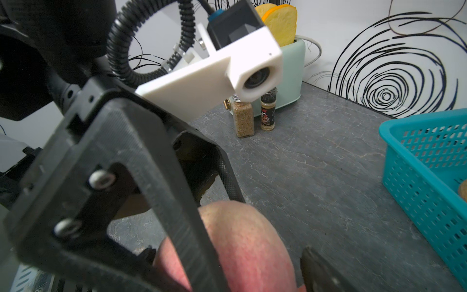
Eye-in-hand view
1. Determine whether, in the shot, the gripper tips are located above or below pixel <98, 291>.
above
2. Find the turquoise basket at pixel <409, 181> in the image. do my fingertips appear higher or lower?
lower
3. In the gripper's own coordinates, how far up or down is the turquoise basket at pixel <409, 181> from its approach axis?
5.9 cm down
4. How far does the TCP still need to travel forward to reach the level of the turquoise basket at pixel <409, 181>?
12.6 cm
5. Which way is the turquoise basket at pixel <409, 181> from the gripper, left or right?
right
